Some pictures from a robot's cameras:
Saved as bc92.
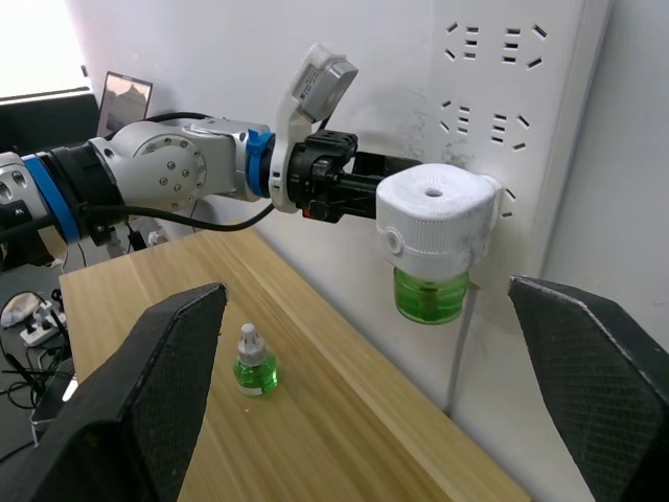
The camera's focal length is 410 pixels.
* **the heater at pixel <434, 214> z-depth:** 196mm
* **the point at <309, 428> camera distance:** 372mm
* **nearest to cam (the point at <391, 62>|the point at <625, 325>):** The point at <625, 325>
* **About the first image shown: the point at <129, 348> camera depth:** 69mm
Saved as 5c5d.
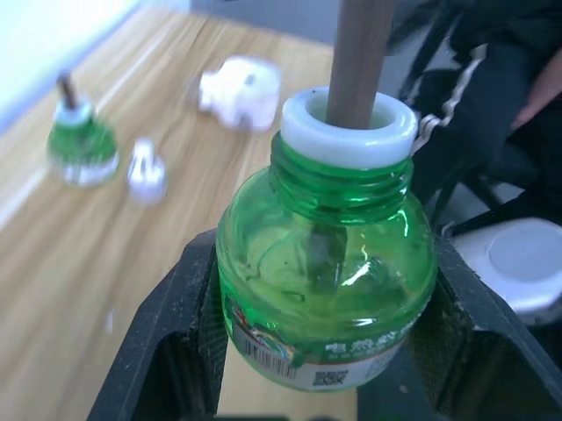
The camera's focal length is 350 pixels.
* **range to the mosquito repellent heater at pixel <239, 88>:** 318mm
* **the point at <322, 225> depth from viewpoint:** 60mm
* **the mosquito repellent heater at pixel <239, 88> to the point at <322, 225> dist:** 286mm
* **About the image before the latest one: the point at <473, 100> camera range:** 230mm
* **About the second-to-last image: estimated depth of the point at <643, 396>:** 60mm
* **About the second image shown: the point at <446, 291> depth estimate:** 65mm
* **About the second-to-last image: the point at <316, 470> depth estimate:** 340mm
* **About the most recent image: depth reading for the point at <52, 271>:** 205mm
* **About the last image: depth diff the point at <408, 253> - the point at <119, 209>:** -180mm
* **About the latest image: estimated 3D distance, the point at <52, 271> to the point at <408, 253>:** 217mm
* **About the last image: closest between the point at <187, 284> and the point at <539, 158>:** The point at <187, 284>
